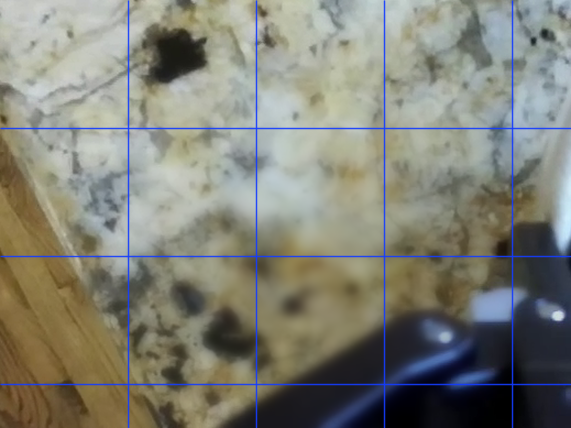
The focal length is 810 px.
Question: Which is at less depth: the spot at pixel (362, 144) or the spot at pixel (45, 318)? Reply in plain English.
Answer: Should be the spot at pixel (362, 144).

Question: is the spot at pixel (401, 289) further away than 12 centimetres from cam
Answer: yes

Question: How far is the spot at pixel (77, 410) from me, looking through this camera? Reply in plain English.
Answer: The depth is 141.2 centimetres.

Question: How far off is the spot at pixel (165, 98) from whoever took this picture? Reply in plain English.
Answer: The camera is 27.6 centimetres from the spot at pixel (165, 98).

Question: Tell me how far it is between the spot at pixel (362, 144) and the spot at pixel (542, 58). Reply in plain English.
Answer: Roughly 6.3 centimetres in a straight line.

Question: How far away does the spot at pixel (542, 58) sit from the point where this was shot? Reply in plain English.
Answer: That's 23.9 centimetres.

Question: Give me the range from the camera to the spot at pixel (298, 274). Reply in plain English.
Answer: Around 27.4 centimetres.

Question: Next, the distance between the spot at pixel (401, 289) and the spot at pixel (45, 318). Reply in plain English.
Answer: Around 121.6 centimetres, point to point.

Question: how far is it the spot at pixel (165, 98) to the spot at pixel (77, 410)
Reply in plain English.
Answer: 123.0 centimetres

